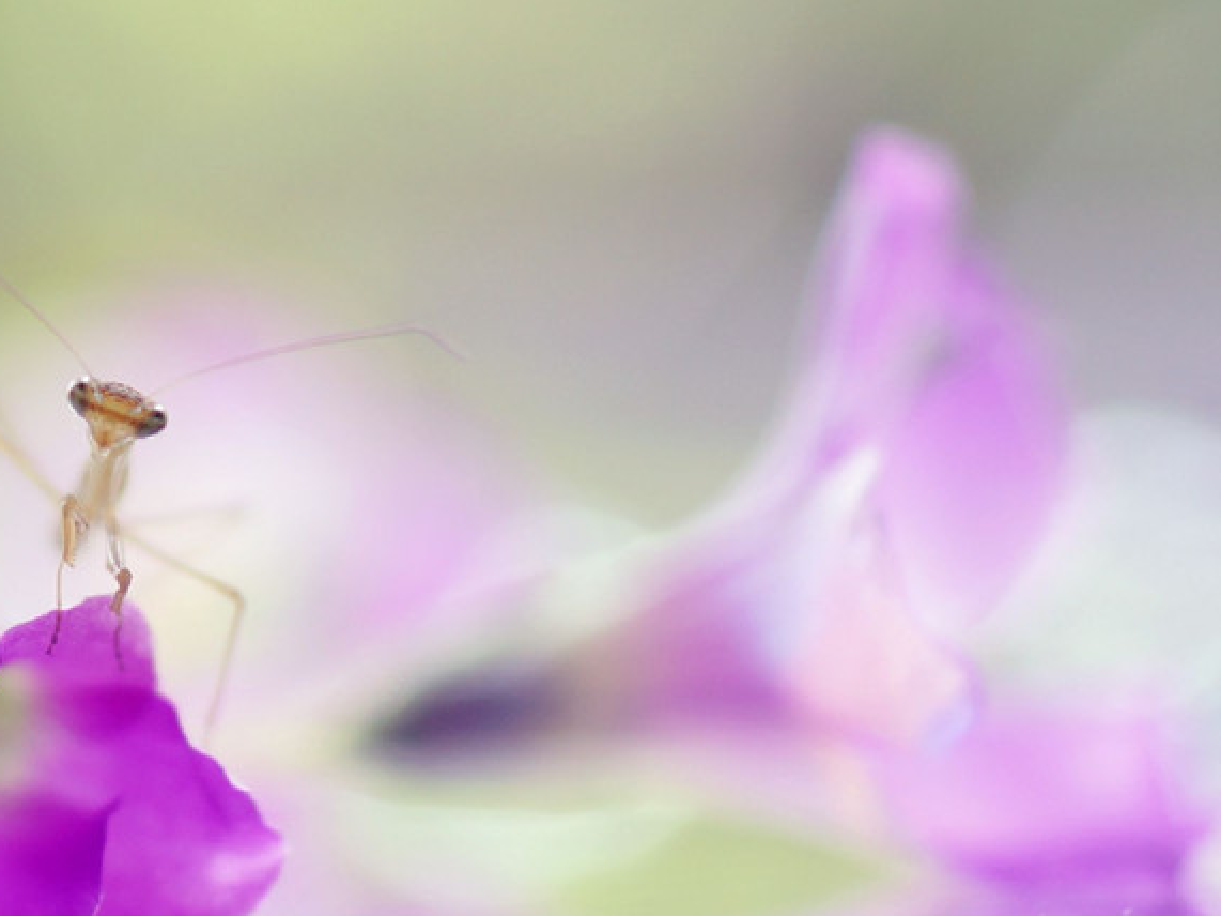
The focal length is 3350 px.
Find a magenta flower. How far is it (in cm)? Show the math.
Pixel: (822, 525)
Edge pixels: (437, 760), (1012, 302)
Span in the image = √((1012 - 437)² + (760 - 302)²) = 735 px
True span ≈ 2.5 cm
Distance from the camera = focal length · true span / span in the image = 3350 · 2.5 / 735 = 11.4 cm
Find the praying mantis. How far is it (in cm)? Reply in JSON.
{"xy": [112, 459], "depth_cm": 12.6}
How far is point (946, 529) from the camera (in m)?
0.117
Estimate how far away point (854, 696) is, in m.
0.108
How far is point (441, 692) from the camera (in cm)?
11.2
